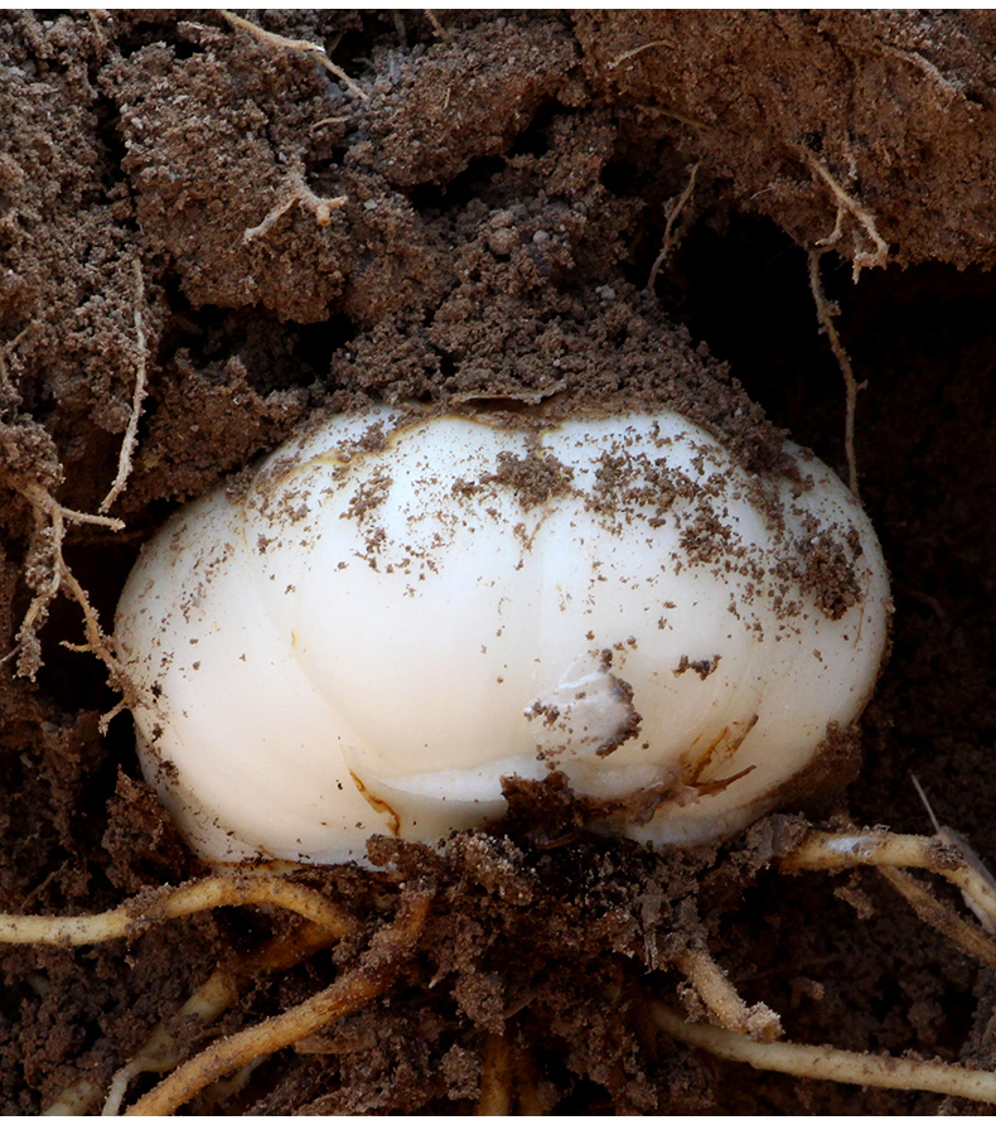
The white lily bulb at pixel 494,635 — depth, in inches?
6.6
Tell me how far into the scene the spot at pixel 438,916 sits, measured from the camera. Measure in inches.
6.9
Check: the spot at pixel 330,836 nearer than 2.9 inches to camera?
Nope.
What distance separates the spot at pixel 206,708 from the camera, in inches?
6.9
